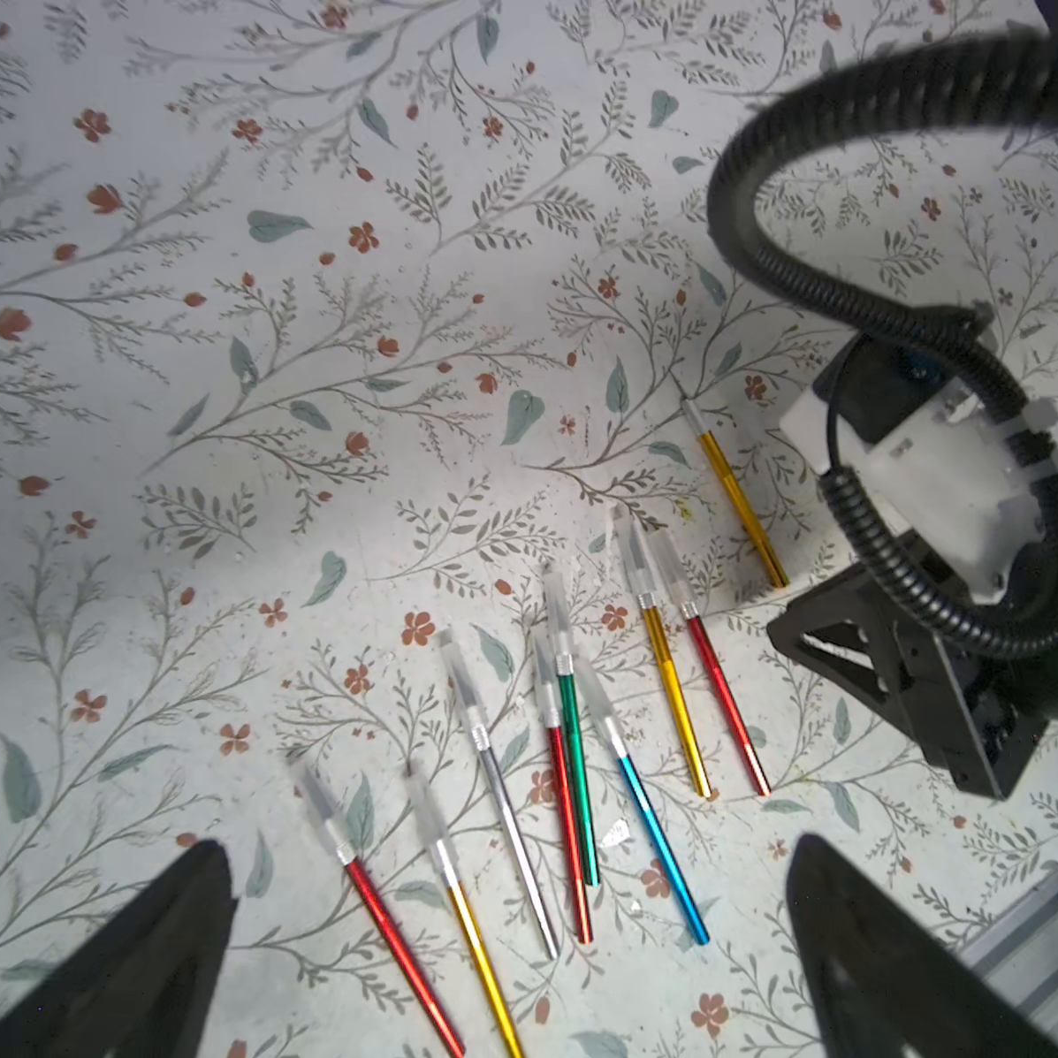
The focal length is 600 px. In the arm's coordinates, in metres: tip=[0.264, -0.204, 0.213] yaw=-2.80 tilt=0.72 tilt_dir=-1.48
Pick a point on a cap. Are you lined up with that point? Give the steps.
Cap: at (541, 643)
Where the gripper would land, going straight down: (411, 741)
Offset right in the picture ≈ 0.063 m
Offset up in the picture ≈ 0.043 m
Picture right, in the arm's axes = (cos(yaw), sin(yaw)) = (cos(-2.80), sin(-2.80)) = (-0.942, -0.335)
Picture up, in the arm's axes = (-sin(yaw), cos(yaw)) = (0.335, -0.942)
Move = offset right · picture right + offset up · picture up = 0.063 · (-0.942, -0.335) + 0.043 · (0.335, -0.942) = (-0.045, -0.062) m
New position = tip + move = (0.264, -0.204) + (-0.045, -0.062) = (0.219, -0.266) m
Distance to move = √((-0.045)² + (-0.062)²) = 0.077 m
Lined up (within 0.02 m)? 0.077 ≥ 0.02, so no
